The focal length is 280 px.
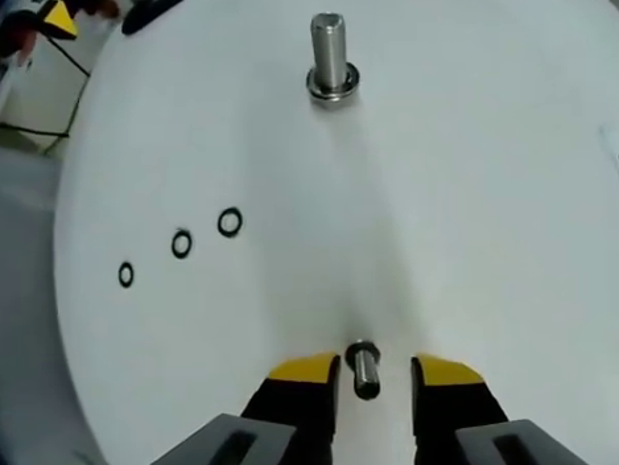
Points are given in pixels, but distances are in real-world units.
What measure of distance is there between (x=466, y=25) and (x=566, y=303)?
265mm

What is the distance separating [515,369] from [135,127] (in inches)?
14.04

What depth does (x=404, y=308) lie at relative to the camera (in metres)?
0.15

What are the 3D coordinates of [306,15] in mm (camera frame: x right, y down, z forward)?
(-14, -209, 213)

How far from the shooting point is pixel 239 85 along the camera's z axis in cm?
20.0

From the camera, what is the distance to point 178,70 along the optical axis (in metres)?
0.22

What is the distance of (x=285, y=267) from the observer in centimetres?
16.2

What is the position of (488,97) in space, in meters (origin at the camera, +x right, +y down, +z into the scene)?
(0.133, -0.108, 0.166)

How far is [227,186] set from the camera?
0.18 m

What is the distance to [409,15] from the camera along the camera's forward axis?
19.7cm

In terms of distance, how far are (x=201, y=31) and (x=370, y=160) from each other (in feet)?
0.82

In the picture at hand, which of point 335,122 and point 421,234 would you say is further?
point 335,122

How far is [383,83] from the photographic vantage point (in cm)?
18.0

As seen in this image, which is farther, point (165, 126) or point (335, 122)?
point (165, 126)

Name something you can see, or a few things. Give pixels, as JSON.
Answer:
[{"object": "small bolt", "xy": [364, 367]}]

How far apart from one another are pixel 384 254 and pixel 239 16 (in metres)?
0.28

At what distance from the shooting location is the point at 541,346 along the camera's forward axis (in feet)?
0.40
